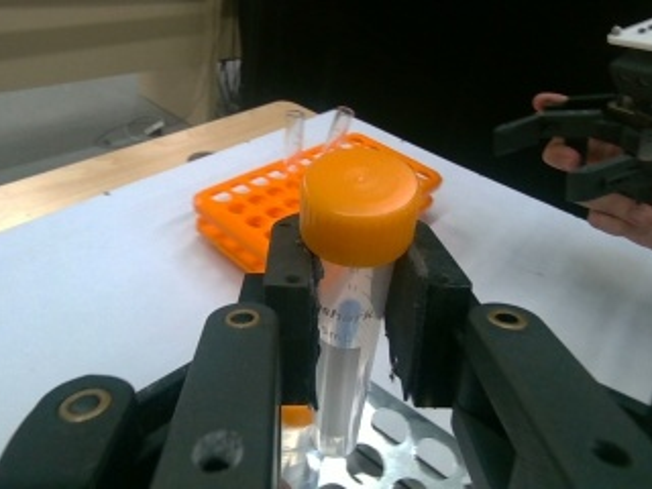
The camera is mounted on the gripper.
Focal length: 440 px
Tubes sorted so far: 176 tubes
**Question:** Please tell me the depth of the spot at pixel (447,280) as seen from the camera.
**Answer:** It's 79 mm away.

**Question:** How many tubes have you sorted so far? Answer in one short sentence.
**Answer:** I have sorted 176 tubes so far.

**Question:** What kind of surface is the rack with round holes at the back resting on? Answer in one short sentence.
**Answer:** It rests on a white tabletop or covering with a wooden edge showing at the far side.

**Question:** Identify whichever of the orange screw cap located at (357,208) and the spot at pixel (638,339) lies farther from the camera.
**Answer:** The farther one is the spot at pixel (638,339).

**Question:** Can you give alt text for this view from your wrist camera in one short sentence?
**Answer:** A robot gripper holds a clear tube with an orange cap above a metal rack on a white table.

**Question:** Is the spot at pixel (41,129) nearer to the camera than the spot at pixel (630,249), or the other way round?
**Answer:** It looks like the spot at pixel (630,249) is nearer.

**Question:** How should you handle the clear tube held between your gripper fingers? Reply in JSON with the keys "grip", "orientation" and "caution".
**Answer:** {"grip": "firm but gentle", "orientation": "upright", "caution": "avoid squeezing hard enough to crack the tube"}

**Question:** Can you tell how far the spot at pixel (475,216) is from the camera?
**Answer:** 519 mm or so.

